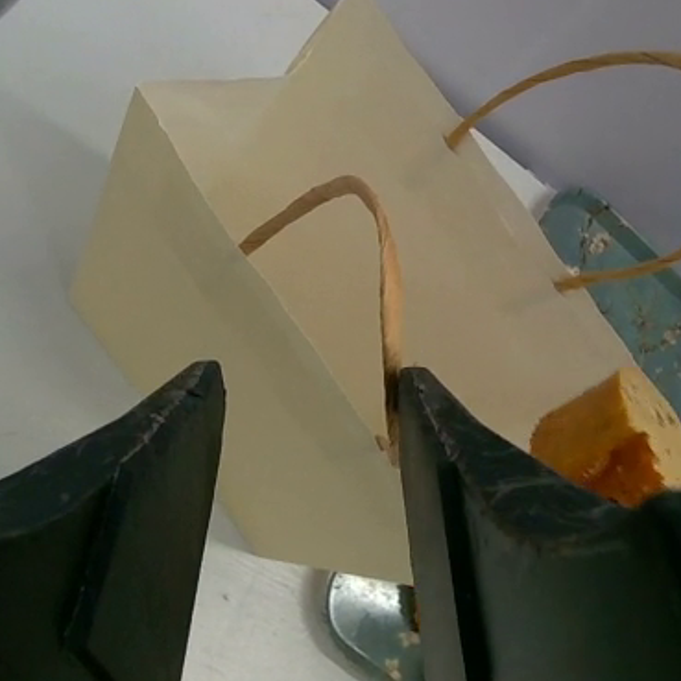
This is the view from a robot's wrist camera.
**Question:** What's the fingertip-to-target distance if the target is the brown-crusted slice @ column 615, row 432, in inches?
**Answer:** 2.7 inches

